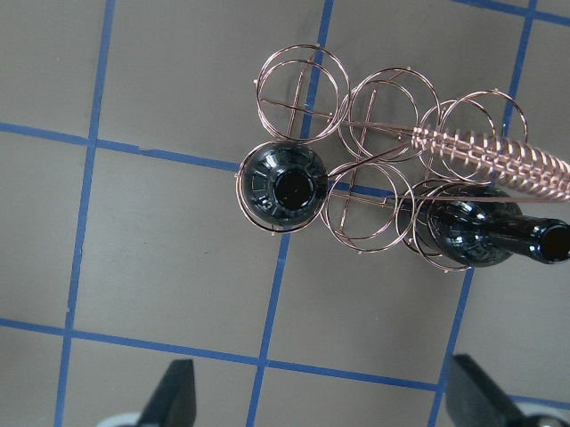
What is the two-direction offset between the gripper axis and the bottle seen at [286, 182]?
left 13 millimeters, up 69 millimeters
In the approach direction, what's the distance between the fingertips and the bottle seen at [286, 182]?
90 millimeters
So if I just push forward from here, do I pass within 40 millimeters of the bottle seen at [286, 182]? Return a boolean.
false
